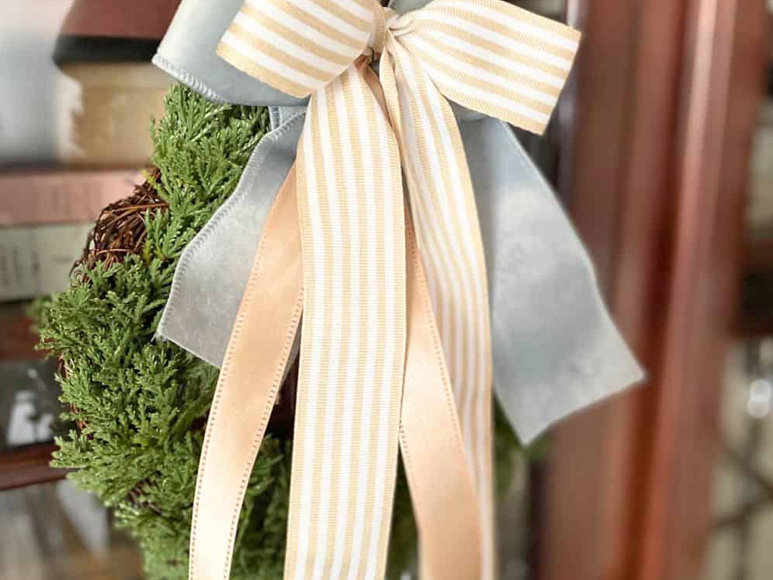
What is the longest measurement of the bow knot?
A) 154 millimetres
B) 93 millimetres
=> A
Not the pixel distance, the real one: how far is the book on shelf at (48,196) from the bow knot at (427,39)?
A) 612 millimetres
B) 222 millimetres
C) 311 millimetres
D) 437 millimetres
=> B
